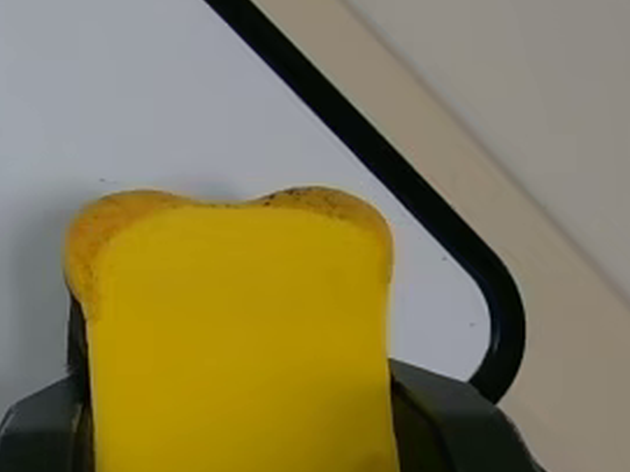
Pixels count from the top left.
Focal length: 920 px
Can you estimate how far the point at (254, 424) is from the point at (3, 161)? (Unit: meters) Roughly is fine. Estimated: 0.06 m.
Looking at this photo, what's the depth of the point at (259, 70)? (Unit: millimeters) The point at (259, 70) sits about 132 mm away.
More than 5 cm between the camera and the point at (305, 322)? yes
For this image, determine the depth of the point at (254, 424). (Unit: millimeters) Roughly 80 mm.
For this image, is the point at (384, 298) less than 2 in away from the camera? no
